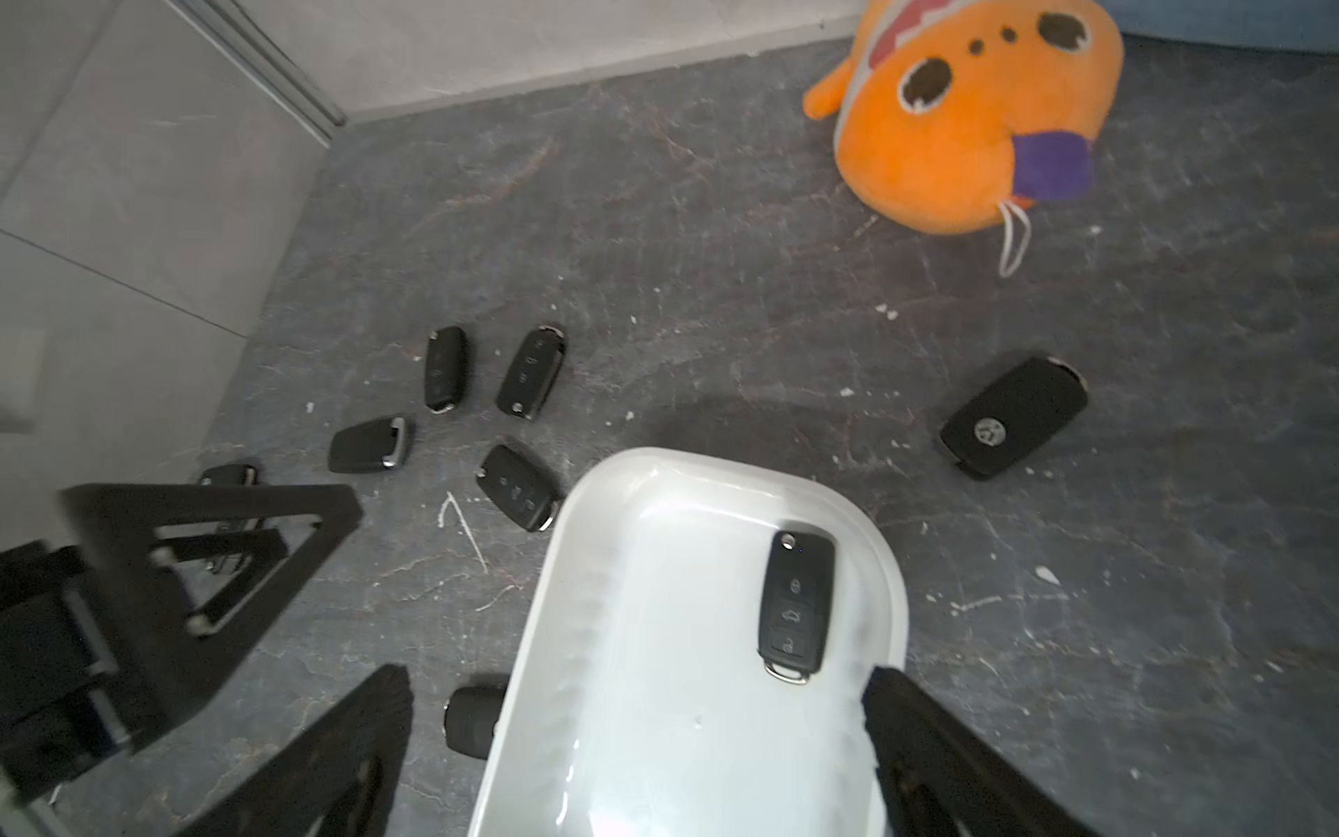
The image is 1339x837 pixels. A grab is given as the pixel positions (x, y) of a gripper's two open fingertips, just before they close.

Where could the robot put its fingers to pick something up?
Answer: [[967, 377], [1061, 462]]

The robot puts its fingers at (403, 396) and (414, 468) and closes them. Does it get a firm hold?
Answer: No

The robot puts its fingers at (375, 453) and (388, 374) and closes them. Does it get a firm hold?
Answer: No

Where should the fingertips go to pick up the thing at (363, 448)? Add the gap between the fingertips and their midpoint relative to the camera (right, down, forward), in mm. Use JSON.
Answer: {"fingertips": [[369, 488], [379, 412]], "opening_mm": 61, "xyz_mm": [-227, 24, 396]}

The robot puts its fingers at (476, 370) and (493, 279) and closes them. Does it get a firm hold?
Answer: No

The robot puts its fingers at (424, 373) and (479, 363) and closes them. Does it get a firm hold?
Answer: Yes

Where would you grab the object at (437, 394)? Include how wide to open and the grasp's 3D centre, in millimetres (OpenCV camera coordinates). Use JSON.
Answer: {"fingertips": [[441, 421], [466, 326]], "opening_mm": 78, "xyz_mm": [-156, -35, 387]}

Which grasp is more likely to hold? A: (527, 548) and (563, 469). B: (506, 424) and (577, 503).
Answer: A

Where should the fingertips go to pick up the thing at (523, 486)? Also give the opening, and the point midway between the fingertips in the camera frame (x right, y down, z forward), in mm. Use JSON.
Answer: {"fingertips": [[495, 523], [543, 453]], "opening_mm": 56, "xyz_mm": [-87, 45, 329]}

